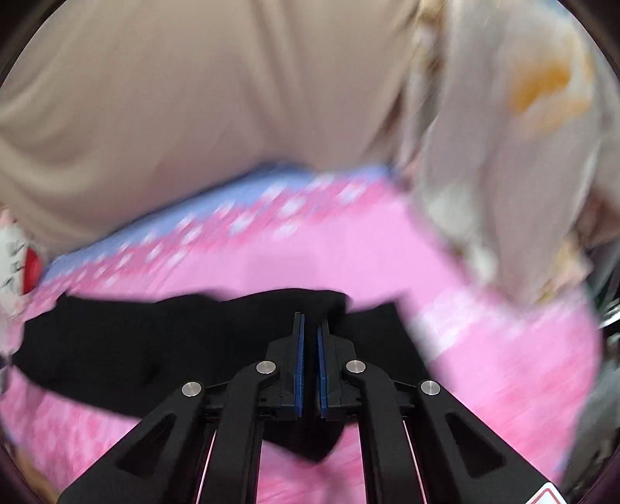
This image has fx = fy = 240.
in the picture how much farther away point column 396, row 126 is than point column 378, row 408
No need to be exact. 13 inches
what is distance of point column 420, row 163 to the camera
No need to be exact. 13 inches
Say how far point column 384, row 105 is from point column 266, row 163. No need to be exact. 11 inches
